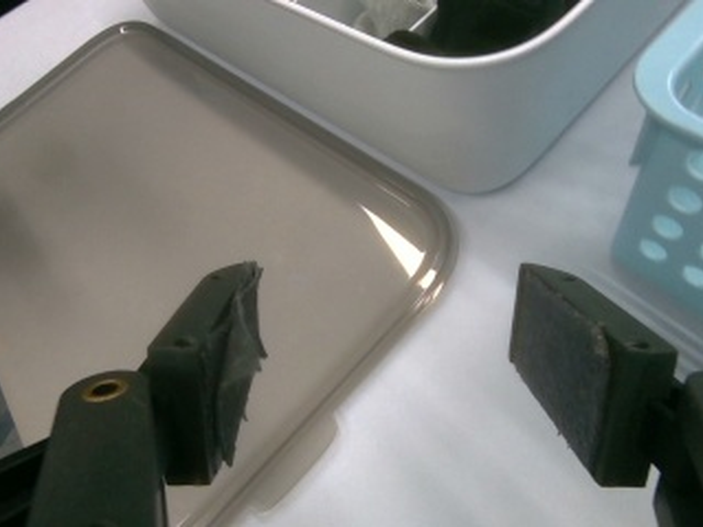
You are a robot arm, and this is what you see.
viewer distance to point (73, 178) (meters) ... 0.278
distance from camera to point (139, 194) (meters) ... 0.260
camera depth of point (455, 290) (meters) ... 0.195
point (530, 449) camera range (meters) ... 0.163
